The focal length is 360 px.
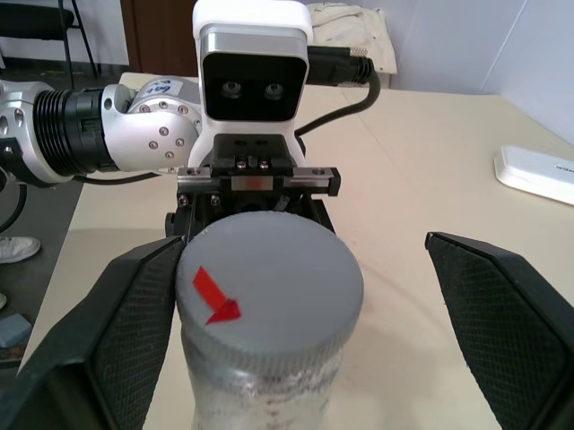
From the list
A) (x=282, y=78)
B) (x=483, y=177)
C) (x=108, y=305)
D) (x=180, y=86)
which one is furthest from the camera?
(x=483, y=177)

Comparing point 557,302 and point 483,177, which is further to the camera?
point 483,177

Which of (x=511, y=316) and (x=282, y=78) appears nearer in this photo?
(x=511, y=316)

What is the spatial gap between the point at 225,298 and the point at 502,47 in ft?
3.328

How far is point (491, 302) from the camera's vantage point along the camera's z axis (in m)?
0.074

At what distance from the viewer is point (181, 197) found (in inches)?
6.20

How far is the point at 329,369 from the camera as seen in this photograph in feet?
0.282

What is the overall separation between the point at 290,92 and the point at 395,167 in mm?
395

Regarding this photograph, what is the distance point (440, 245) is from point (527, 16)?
0.946 m

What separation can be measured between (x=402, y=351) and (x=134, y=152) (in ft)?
0.819

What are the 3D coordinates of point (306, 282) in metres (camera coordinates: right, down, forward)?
(0.006, 0.018, 0.088)

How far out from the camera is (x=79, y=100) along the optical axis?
22.1cm

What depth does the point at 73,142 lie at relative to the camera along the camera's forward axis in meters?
0.221

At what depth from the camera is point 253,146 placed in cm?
16.6

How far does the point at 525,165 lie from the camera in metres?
0.524

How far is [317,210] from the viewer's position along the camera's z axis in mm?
164

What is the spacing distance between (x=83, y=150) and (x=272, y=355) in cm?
20.6

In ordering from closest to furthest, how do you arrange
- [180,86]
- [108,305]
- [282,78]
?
[108,305] < [282,78] < [180,86]

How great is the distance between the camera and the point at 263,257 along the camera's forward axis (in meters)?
0.093

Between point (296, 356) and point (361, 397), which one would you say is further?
point (361, 397)

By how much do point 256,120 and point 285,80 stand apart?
0.030 m

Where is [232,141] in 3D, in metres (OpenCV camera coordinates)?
(-0.023, -0.033, 0.168)

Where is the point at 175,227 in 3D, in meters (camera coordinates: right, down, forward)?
(-0.046, 0.007, 0.155)
